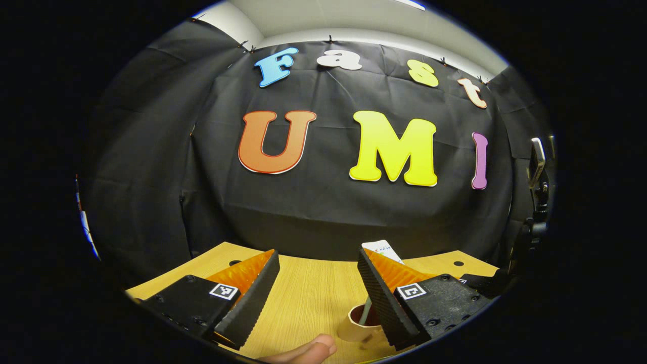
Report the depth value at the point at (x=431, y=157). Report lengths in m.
0.507 m
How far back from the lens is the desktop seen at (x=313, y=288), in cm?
32.6 cm
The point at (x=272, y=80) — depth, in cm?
58.1 cm
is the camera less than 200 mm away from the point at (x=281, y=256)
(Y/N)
N
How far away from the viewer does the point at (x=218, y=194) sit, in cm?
50.1 cm
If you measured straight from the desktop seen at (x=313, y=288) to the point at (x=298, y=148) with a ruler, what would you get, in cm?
49.2 cm
